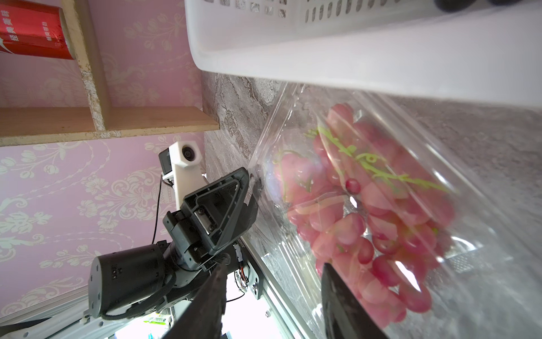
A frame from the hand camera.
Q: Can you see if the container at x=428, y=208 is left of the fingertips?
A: No
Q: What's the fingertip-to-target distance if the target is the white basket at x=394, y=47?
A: It's 9.6 cm.
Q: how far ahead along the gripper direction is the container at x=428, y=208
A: About 4.2 cm, forward only.
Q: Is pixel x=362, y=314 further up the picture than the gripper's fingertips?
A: No.
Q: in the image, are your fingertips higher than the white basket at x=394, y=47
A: No.
